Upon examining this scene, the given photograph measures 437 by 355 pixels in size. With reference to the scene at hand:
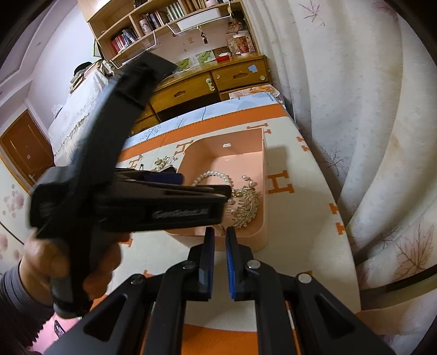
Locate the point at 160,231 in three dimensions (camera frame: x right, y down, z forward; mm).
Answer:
(-92, 68, 244)

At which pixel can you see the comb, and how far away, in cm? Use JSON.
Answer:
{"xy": [246, 205], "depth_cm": 20.9}

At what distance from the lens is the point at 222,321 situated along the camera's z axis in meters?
0.14

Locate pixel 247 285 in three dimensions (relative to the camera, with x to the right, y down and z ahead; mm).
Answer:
(13, 46, 67)

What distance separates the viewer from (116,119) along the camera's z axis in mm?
66

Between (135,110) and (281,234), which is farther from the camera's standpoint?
(281,234)

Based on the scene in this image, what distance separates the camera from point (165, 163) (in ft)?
1.20

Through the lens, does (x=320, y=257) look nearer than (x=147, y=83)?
No

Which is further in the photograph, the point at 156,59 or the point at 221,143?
the point at 221,143

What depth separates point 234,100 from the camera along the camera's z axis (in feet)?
1.59

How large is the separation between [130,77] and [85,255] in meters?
0.10

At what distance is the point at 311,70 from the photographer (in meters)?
0.24

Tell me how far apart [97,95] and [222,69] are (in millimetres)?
1102

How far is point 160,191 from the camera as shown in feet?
0.30

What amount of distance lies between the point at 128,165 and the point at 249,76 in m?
0.87

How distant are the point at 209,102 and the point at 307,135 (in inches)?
29.17

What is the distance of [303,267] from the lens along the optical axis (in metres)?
0.15

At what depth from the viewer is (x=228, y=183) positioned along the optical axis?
254 mm
